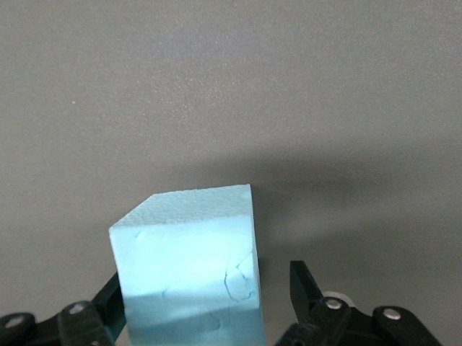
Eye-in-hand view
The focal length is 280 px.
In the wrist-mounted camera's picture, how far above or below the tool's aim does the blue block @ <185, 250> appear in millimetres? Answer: 41 up
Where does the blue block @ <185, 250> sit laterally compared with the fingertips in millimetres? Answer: 7 to the left
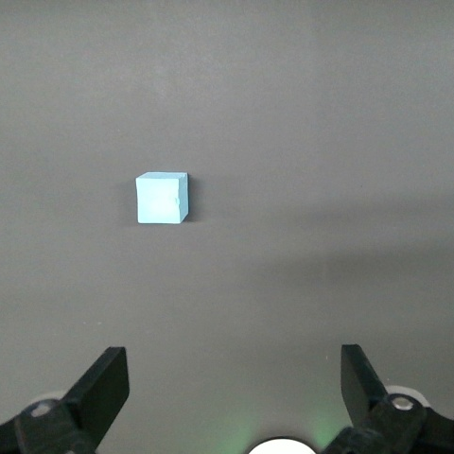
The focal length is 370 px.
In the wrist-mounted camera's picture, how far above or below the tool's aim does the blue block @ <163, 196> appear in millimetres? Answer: 80 up
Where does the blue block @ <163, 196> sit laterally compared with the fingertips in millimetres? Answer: 118 to the left
